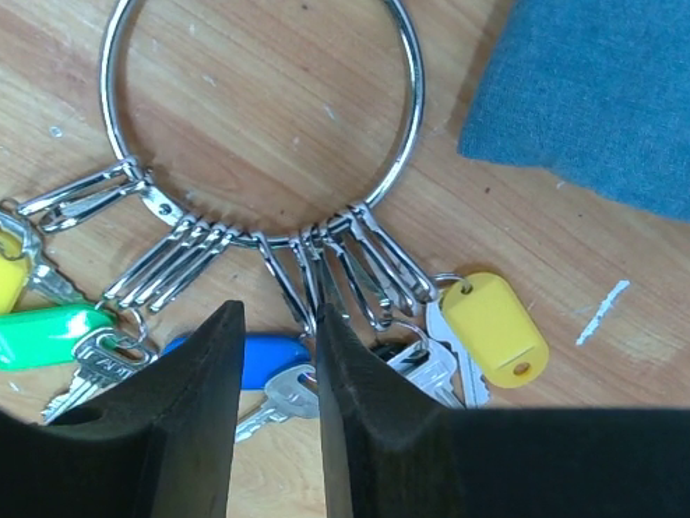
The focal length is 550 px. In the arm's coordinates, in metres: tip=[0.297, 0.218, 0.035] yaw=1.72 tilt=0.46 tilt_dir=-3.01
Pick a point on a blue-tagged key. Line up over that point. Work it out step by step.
Blue-tagged key: pixel (270, 353)
Where the gripper would land: (279, 288)
Offset right in the image: about -0.003 m
Offset up in the image: about -0.024 m
Image right, in the arm's axes = (cos(yaw), sin(yaw)) = (cos(1.72), sin(1.72)) = (-0.149, 0.989)
Image up, in the arm's axes = (-sin(yaw), cos(yaw)) = (-0.989, -0.149)
Move = offset right * image right + offset up * image up = -0.003 * (-0.149, 0.989) + (-0.024) * (-0.989, -0.149) = (0.024, 0.001) m
New position = tip + move = (0.297, 0.218) + (0.024, 0.001) = (0.321, 0.219) m
Distance to move = sqrt(0.024^2 + 0.001^2) = 0.024 m
Lined up to begin with (within 0.02 m)? 0.024 >= 0.02, so no
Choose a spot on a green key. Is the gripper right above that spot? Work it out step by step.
Green key: pixel (28, 339)
Where the gripper would land: (279, 288)
Offset right in the image: about -0.078 m
Offset up in the image: about -0.018 m
Image right, in the arm's axes = (cos(yaw), sin(yaw)) = (cos(1.72), sin(1.72)) = (-0.149, 0.989)
Image up, in the arm's axes = (-sin(yaw), cos(yaw)) = (-0.989, -0.149)
Move = offset right * image right + offset up * image up = -0.078 * (-0.149, 0.989) + (-0.018) * (-0.989, -0.149) = (0.029, -0.074) m
New position = tip + move = (0.297, 0.218) + (0.029, -0.074) = (0.326, 0.144) m
Distance to move = sqrt(0.029^2 + (-0.074)^2) = 0.079 m
Lined up (within 0.02 m)? 0.079 >= 0.02, so no
